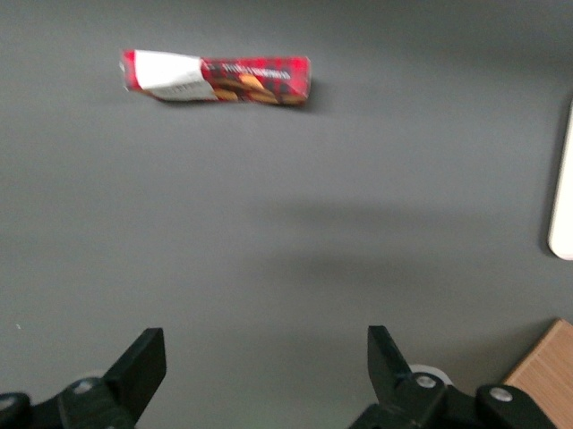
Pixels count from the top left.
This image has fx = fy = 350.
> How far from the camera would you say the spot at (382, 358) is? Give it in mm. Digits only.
121
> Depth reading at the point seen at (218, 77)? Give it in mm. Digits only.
394
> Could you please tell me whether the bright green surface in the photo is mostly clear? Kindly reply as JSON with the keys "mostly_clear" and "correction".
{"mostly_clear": true, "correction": "The surface is grey, not bright green."}
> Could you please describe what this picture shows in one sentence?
A red and white packet with cookies pictured on it lies on a grey surface, with black gripper fingers at the bottom, a wood-grained item in the lower right corner and a white item at the right edge.
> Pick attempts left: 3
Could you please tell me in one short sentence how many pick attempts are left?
There are 3 pick attempts left.
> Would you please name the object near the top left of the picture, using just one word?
Packet
